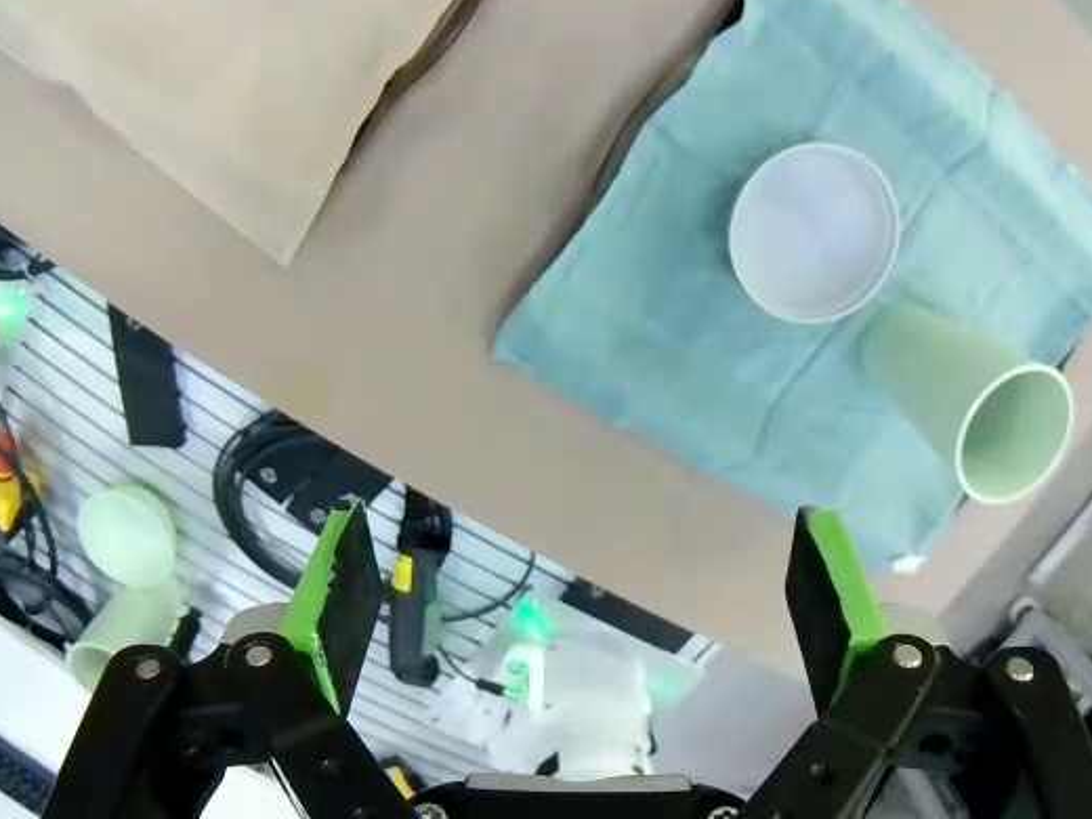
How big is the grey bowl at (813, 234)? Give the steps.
Physical size ≈ 11.4 cm
Edges: (815, 143), (815, 324)
Size in the image = 324 − 143 = 181 px
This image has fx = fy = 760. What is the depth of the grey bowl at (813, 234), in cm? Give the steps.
Distance = focal length × physical size ÷ size in the image = 760 × 11.4 ÷ 181 = 47.9 cm
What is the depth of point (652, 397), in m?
0.512
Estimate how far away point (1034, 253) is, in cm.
51.0
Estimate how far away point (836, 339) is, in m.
0.529
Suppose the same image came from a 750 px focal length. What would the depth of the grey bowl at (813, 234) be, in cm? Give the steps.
Distance = focal length × physical size ÷ size in the image = 750 × 11.4 ÷ 181 = 47.2 cm
